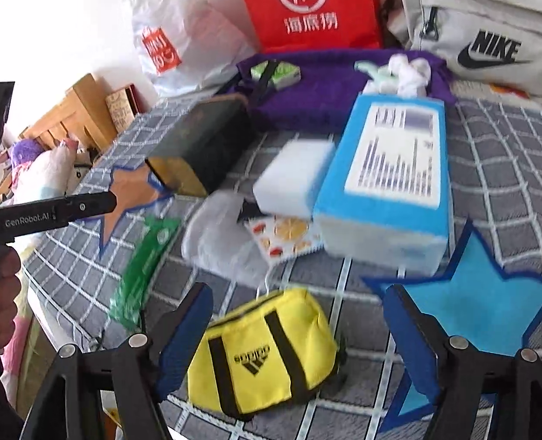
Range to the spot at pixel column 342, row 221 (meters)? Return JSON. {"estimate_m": 0.163}
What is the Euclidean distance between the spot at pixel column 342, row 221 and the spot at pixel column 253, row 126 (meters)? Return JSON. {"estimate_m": 0.214}
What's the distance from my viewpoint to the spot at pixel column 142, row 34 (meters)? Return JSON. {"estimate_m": 0.391}
